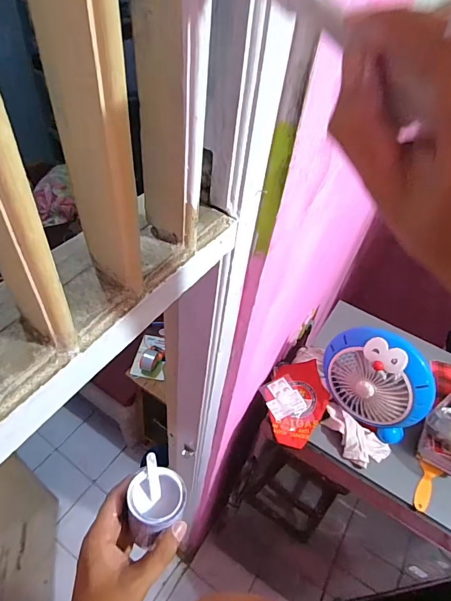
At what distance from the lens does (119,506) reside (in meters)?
0.368

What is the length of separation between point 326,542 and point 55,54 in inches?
85.63

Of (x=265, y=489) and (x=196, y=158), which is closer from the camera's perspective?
(x=196, y=158)

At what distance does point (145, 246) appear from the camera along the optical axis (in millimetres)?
332

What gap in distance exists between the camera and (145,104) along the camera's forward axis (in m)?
0.273

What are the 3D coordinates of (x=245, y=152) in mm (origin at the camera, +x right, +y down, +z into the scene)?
(16, -126, 338)

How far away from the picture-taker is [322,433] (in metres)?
0.914

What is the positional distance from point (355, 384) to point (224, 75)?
2.472ft

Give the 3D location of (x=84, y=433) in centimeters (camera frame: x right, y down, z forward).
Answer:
(-79.3, 74.9, 209.3)

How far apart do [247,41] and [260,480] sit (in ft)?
6.795

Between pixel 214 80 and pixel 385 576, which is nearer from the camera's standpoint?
pixel 214 80

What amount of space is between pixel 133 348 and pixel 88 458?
85.9 centimetres

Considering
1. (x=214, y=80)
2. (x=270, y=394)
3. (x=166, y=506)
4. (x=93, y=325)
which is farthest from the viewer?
(x=270, y=394)

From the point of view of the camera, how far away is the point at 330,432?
35.91 inches

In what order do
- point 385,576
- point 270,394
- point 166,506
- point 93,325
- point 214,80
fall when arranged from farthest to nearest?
1. point 385,576
2. point 270,394
3. point 166,506
4. point 214,80
5. point 93,325

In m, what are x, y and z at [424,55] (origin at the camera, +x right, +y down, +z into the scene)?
(0.068, -0.084, 0.139)

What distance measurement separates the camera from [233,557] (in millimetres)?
1988

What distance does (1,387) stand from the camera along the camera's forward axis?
23.3cm

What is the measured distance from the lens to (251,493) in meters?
2.016

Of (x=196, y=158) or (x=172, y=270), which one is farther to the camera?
(x=172, y=270)

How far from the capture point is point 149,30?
0.237m

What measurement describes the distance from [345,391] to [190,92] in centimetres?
81.7

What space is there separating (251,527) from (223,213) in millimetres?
2059
